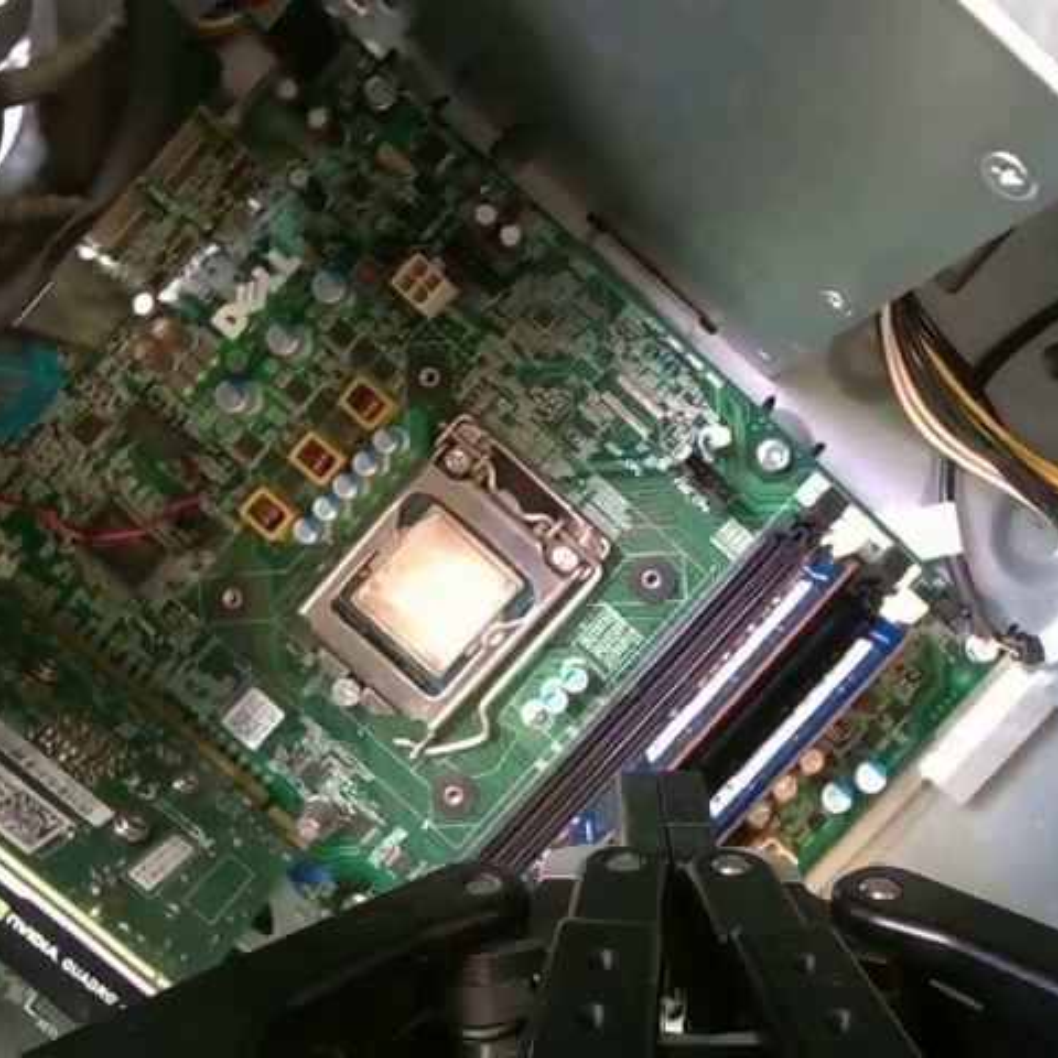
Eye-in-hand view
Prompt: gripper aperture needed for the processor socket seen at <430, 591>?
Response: 6.7 cm wide.

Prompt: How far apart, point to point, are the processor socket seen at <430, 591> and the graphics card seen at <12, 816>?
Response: That's roughly 9.6 cm.

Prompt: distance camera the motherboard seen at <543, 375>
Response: Roughly 21.7 cm.

